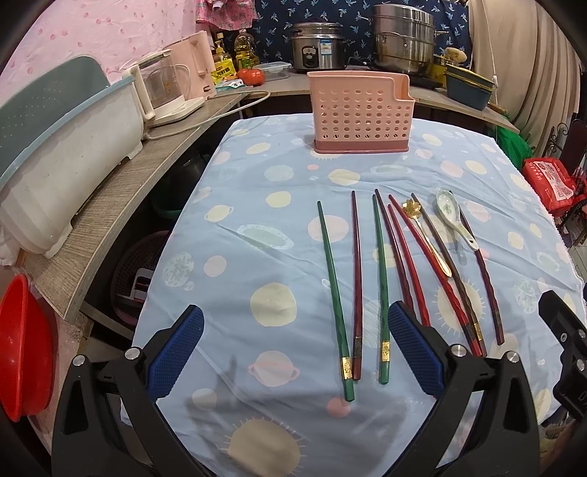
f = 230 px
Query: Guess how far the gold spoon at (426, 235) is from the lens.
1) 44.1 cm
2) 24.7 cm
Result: 2
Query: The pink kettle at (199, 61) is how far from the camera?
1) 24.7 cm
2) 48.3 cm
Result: 2
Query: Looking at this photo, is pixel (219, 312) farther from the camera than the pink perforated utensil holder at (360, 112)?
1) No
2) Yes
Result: 1
